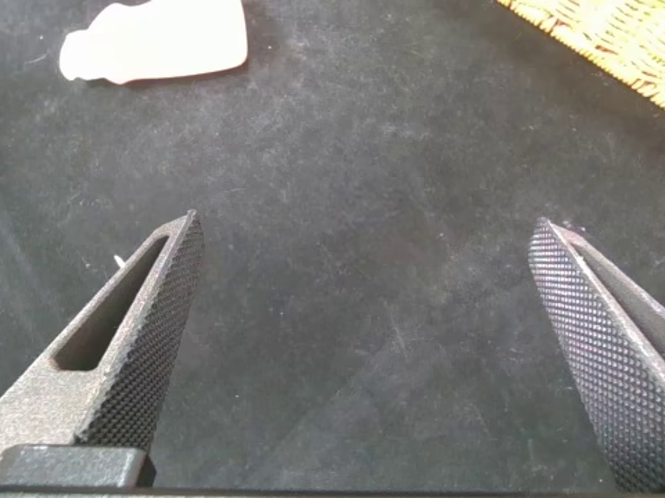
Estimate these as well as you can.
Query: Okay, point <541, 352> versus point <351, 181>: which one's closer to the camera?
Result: Point <541, 352> is in front.
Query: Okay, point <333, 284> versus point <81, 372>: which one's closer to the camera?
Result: Point <81, 372> is in front.
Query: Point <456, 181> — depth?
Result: The depth is 0.252 metres.
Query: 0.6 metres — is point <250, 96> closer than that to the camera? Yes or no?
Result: yes
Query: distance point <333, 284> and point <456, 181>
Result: That's roughly 0.089 metres.
